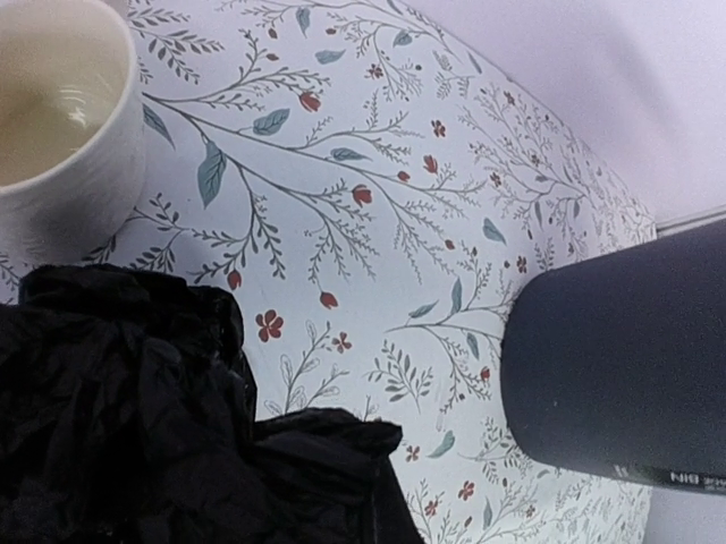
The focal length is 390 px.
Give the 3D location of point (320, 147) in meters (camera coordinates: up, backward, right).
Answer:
(0.077, -0.243, -0.025)

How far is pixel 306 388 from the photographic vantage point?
20.9cm

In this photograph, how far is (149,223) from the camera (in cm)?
18.1

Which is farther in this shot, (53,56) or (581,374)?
(581,374)

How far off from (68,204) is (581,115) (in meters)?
0.538

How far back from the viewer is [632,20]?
26.8cm

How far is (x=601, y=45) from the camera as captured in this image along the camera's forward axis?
0.314m

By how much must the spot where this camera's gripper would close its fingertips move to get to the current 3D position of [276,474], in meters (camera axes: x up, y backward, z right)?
(-0.001, 0.006, -0.022)

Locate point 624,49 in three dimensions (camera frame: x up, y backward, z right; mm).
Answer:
(237, -306, 288)

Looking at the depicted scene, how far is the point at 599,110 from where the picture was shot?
0.409 m

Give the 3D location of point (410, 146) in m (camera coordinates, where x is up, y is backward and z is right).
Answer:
(0.092, -0.284, 0.038)

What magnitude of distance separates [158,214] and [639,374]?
0.963ft

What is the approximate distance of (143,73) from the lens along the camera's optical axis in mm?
188

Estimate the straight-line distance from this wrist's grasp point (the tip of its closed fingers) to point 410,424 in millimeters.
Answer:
159

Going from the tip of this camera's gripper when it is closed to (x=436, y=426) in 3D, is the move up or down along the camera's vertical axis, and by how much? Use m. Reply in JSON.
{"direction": "down", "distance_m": 0.059}

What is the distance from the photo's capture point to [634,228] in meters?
0.533

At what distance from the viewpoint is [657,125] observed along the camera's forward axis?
397 millimetres

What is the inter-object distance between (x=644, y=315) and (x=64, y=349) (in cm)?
28.2

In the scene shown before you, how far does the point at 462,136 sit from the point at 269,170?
184 millimetres

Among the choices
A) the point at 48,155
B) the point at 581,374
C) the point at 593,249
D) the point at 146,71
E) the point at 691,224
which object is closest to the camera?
the point at 48,155

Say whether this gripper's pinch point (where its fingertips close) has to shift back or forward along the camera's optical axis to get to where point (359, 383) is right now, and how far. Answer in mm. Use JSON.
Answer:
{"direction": "forward", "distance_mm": 133}

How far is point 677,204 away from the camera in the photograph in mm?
561

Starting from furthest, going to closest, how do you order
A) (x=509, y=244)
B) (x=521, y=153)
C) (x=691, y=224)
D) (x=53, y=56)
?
(x=691, y=224), (x=521, y=153), (x=509, y=244), (x=53, y=56)

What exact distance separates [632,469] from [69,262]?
1.182 feet

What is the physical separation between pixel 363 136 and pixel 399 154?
3.2 cm

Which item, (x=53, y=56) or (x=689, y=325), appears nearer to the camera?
(x=53, y=56)
